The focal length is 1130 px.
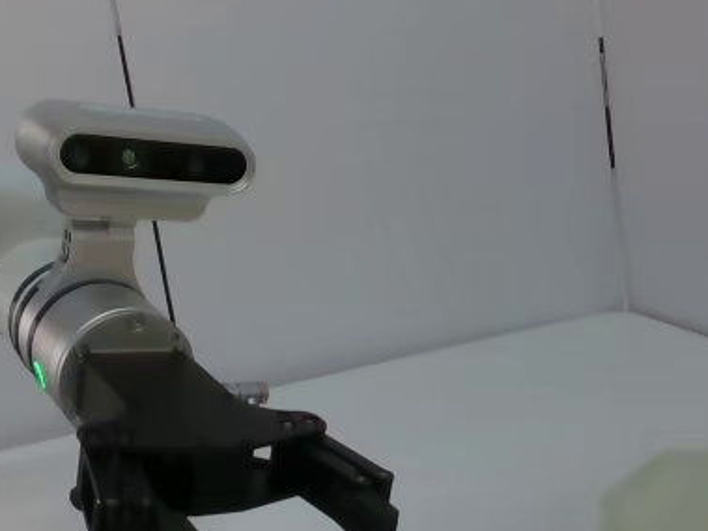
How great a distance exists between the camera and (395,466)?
0.721m

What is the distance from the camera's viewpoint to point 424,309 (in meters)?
0.970

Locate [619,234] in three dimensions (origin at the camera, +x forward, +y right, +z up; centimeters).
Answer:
(100.1, 23.5, 2.7)

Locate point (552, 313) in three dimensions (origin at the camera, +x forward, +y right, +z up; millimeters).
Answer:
(1001, 176, -42)

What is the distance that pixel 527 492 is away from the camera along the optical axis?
65.3 centimetres

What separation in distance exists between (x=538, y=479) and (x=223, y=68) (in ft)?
1.359

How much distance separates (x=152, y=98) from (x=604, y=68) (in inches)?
15.01

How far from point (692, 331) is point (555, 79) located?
23.9 centimetres

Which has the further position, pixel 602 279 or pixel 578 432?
pixel 602 279

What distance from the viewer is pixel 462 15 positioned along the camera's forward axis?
36.54 inches

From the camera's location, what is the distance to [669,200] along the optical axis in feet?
2.991

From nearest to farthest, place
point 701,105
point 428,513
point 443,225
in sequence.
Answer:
point 428,513, point 701,105, point 443,225

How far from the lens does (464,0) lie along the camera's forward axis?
0.926m

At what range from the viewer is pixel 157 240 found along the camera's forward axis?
0.903 meters

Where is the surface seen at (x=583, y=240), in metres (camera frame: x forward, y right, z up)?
(0.995, 0.202, 0.022)

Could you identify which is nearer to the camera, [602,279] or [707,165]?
[707,165]

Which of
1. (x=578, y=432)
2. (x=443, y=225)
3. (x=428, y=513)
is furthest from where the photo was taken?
(x=443, y=225)

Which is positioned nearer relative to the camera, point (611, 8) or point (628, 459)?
point (628, 459)

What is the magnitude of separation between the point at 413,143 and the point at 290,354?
205 mm

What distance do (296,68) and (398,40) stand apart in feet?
0.288

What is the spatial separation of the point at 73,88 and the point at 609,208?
46.4cm

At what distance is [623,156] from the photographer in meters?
0.966

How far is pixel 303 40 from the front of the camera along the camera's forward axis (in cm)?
89.8
